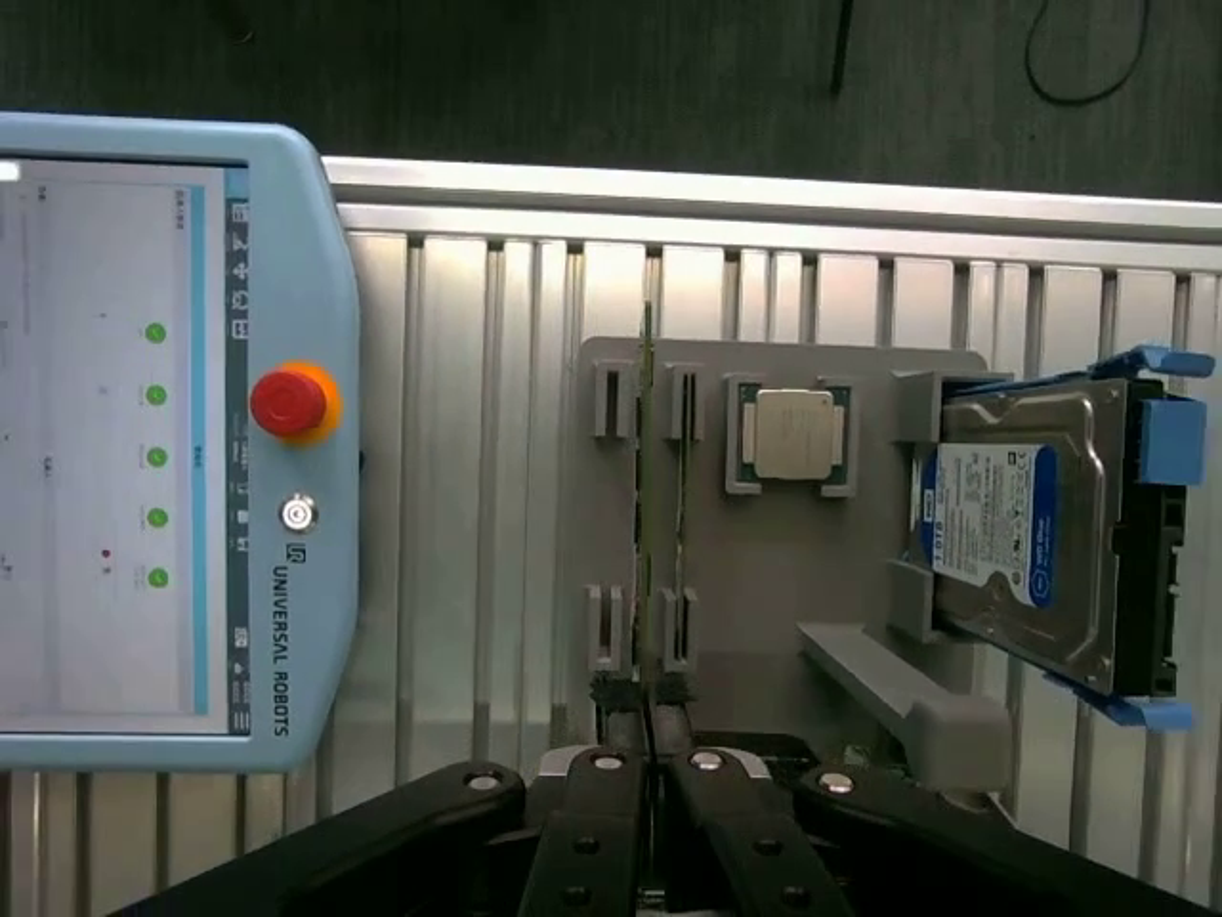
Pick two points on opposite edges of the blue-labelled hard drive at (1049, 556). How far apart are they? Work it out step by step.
True span ≈ 10.5 cm
Edge pixels: (1036, 664), (1072, 374)
Span in the image = √((1072 - 1036)² + (664 - 374)²) = 292 px
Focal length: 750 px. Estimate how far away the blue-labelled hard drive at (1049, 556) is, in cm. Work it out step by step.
Distance = focal length × true span / span in the image = 750 × 10.5 / 292 = 27.0 cm
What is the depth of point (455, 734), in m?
0.38
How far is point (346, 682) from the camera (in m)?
0.38
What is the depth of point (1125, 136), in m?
1.28
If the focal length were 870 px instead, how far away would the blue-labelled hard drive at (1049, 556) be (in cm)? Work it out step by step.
Distance = focal length × true span / span in the image = 870 × 10.5 / 292 = 31.3 cm
